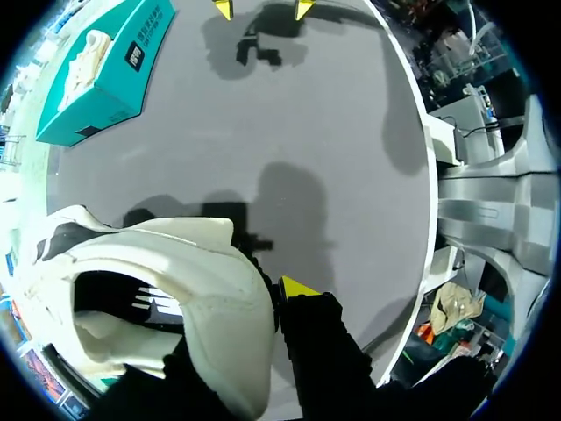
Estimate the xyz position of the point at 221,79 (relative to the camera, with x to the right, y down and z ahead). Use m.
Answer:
(-0.095, -0.235, 0.264)

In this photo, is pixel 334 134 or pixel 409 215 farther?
pixel 409 215

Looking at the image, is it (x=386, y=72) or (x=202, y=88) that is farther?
(x=386, y=72)

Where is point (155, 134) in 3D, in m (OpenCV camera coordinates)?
(-0.212, -0.135, 0.263)

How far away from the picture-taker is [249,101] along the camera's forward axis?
0.894 ft

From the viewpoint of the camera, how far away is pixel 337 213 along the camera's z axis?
29.9 cm

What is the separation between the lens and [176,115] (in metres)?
0.264

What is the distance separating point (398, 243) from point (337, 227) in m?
0.155

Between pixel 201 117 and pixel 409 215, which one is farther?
pixel 409 215

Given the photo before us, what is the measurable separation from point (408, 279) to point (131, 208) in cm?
60.5

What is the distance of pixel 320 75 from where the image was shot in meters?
0.277

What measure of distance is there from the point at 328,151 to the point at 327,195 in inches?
2.90

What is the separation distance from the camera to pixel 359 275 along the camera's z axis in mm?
313

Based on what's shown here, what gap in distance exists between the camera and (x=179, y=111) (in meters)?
0.263

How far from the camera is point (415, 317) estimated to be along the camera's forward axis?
0.349 meters

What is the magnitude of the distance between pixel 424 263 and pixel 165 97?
67.3cm

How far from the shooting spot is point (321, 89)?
0.279 m

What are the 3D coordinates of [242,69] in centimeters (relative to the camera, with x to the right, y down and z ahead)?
(-5.8, -25.6, 26.5)

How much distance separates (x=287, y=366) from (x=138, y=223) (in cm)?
44.5

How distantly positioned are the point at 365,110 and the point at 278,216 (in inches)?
10.27

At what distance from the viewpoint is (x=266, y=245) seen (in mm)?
294
